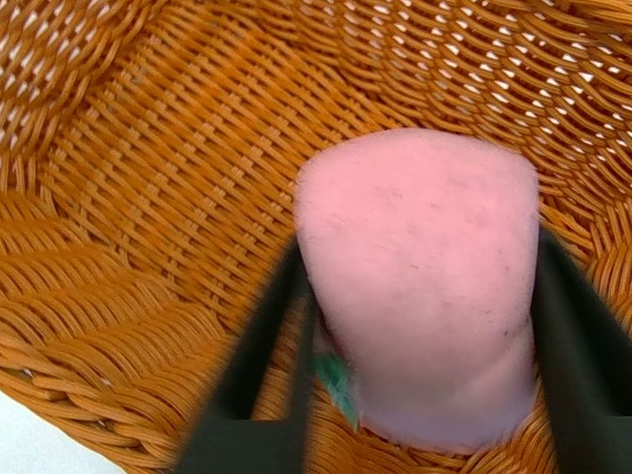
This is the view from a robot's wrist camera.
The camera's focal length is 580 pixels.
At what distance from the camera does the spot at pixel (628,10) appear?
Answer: Approximately 16.6 centimetres
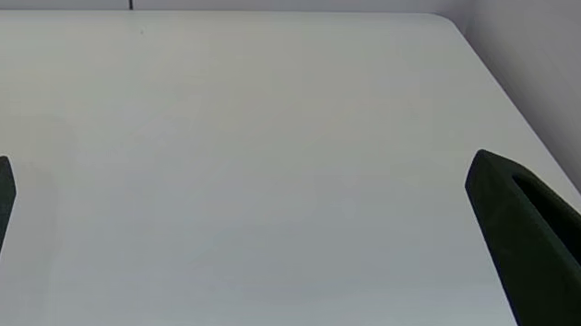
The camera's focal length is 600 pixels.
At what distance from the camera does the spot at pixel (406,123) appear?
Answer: Approximately 50.0 centimetres
